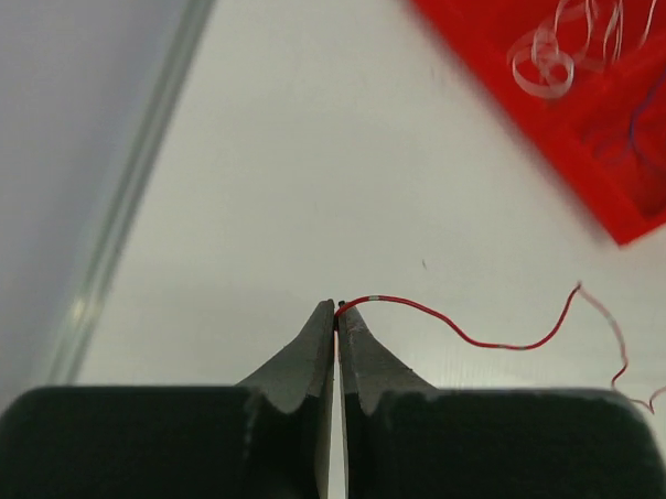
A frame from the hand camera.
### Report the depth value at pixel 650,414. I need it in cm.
34.3 centimeters.

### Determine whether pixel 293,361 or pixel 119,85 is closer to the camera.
Pixel 293,361.

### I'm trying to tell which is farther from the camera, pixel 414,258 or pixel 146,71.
Pixel 146,71.

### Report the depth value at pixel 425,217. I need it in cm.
40.8 centimeters.

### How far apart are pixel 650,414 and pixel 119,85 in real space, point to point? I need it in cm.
61.2 centimeters.

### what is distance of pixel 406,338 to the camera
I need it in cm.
38.1 centimeters.

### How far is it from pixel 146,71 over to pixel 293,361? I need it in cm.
53.6 centimeters.

